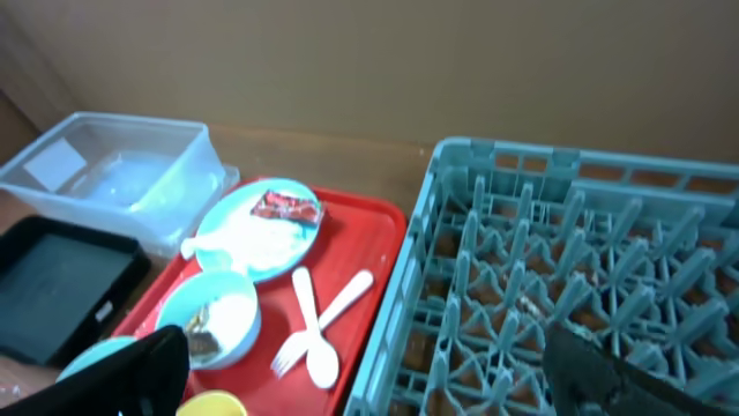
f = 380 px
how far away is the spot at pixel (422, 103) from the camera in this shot Around 0.565 metres.
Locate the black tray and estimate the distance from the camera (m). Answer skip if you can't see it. (58, 283), 0.548 metres
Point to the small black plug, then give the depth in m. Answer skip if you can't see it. skip
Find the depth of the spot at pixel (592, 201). Around 0.459 metres.
